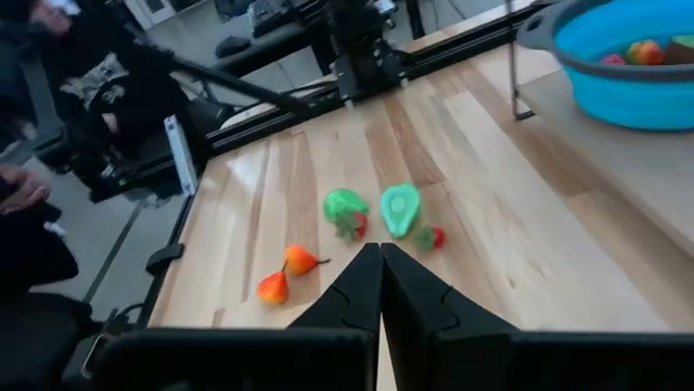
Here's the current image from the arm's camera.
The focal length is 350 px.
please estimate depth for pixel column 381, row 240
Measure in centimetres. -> Around 39.9 cm.
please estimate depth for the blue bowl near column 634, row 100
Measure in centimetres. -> Around 28.4 cm.
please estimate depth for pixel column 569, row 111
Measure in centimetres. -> Around 36.7 cm.
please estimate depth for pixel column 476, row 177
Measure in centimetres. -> Around 41.7 cm.
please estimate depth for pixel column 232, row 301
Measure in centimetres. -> Around 41.3 cm.
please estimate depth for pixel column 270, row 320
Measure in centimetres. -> Around 37.4 cm.
